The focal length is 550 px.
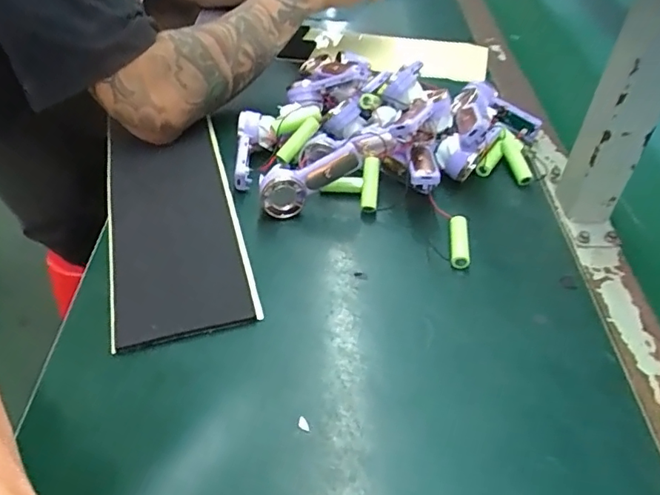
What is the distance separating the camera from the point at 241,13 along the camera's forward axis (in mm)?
579

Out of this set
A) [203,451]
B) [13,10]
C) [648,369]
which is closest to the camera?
[203,451]

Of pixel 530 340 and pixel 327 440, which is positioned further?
pixel 530 340

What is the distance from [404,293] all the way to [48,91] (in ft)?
1.171

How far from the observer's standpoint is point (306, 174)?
476 millimetres

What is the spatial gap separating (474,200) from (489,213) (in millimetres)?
19

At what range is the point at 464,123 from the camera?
0.502m

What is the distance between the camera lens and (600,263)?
45.1cm

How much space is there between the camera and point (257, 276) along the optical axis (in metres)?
0.429

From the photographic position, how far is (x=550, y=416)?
0.354 meters

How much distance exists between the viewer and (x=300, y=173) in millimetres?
472

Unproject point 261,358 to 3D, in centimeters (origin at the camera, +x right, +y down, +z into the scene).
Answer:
(-4.8, 7.8, 38.3)

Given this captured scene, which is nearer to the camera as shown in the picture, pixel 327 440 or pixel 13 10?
pixel 327 440

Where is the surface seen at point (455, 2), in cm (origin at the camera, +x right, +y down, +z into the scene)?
(20.0, -39.1, 87.1)

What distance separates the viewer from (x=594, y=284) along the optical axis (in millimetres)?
437

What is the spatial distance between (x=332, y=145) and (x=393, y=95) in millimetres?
98

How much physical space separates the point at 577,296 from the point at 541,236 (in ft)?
0.210

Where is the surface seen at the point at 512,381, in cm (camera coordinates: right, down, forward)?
(12.5, 9.1, 37.3)

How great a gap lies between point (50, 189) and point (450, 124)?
460mm

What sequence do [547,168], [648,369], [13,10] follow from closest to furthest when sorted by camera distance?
[648,369], [13,10], [547,168]

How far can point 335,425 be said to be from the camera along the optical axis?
1.133 ft

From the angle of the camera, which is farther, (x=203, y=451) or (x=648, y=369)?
(x=648, y=369)

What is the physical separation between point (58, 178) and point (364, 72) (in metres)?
0.364
